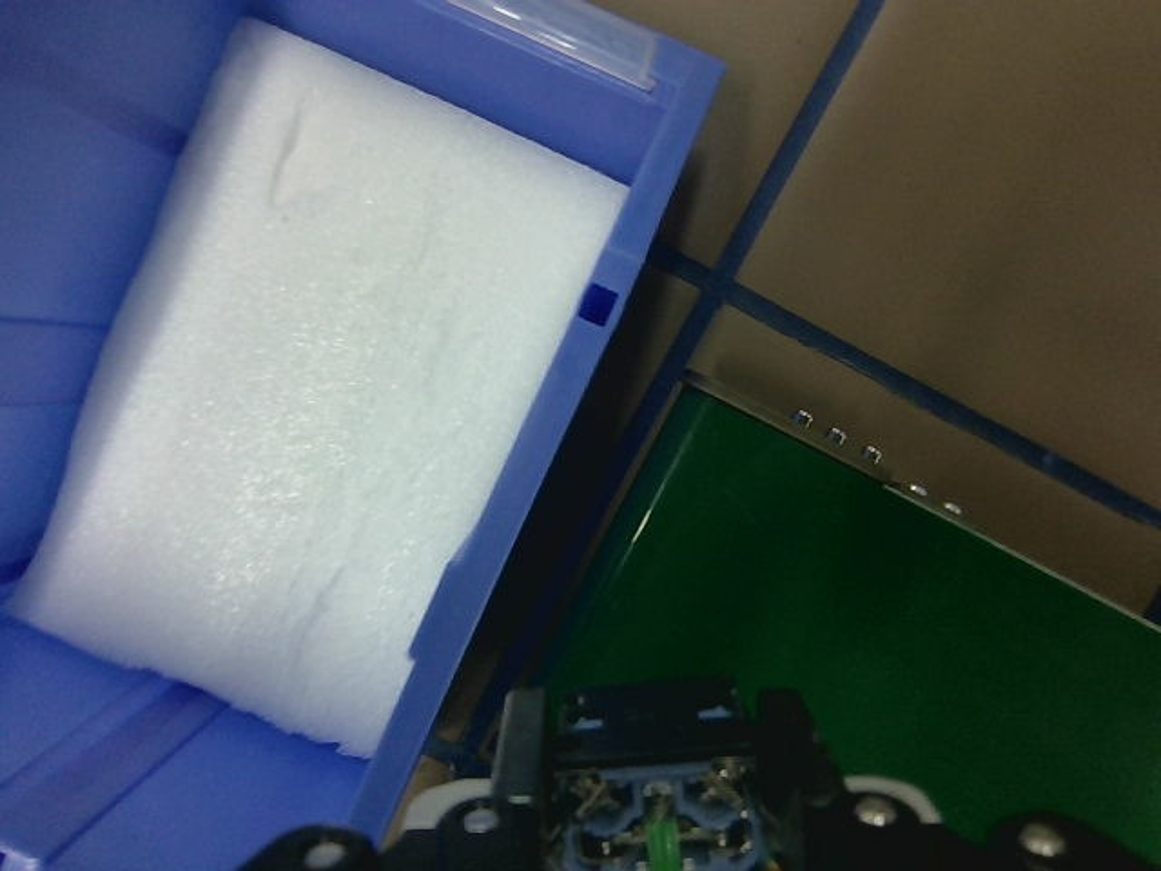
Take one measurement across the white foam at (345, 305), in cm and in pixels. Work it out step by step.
Actual size ~ 25.3 cm
Edge pixels: (183, 677), (436, 100)
Size in pixels = sqrt((436 - 183)**2 + (677 - 100)**2) = 630 px
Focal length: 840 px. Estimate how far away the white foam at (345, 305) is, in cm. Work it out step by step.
Distance = focal length * actual size / size in pixels = 840 * 25.3 / 630 = 33.7 cm
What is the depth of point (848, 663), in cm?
30.5
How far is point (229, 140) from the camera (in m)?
0.332
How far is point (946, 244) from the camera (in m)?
0.365
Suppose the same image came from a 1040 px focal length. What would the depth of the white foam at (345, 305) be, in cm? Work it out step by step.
Distance = focal length * actual size / size in pixels = 1040 * 25.3 / 630 = 41.8 cm
